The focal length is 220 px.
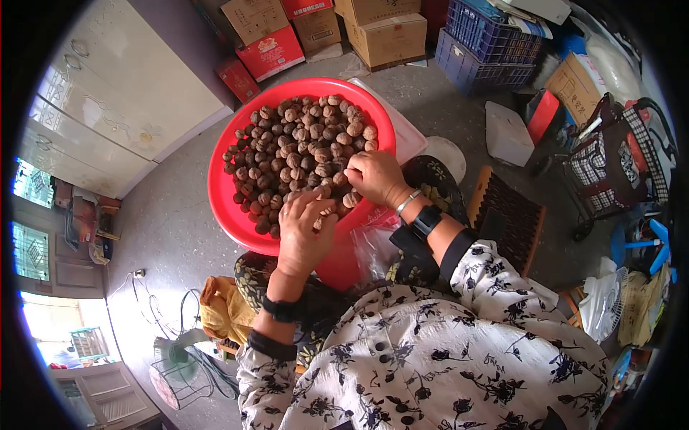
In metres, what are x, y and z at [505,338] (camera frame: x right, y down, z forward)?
(0.172, 0.133, 0.172)

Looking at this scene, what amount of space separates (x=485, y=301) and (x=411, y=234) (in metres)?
0.169

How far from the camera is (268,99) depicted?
56.2cm

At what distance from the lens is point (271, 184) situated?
557 mm

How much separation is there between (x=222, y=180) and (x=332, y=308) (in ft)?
1.442

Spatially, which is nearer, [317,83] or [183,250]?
[317,83]

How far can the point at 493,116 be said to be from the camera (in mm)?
809

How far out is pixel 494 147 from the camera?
81.2 centimetres

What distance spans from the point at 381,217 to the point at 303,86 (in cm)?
44.4

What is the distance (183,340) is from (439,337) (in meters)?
1.104

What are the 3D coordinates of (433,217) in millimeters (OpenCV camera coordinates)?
(140, -2, 350)

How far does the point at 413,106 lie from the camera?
1.001 meters

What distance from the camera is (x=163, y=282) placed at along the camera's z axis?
3.458 feet

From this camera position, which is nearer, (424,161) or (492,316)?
(492,316)

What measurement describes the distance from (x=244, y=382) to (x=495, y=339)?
0.369 metres

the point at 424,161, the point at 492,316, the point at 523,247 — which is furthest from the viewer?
the point at 523,247

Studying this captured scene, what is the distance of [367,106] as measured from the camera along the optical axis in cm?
50.1

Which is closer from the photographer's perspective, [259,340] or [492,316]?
[492,316]

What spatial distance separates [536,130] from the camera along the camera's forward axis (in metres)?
0.748

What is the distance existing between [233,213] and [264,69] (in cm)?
107.9

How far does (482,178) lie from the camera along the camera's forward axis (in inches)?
22.35

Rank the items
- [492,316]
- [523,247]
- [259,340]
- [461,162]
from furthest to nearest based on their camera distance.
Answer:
1. [461,162]
2. [523,247]
3. [259,340]
4. [492,316]

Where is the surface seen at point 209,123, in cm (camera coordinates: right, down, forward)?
(-92.9, -62.9, 114.6)
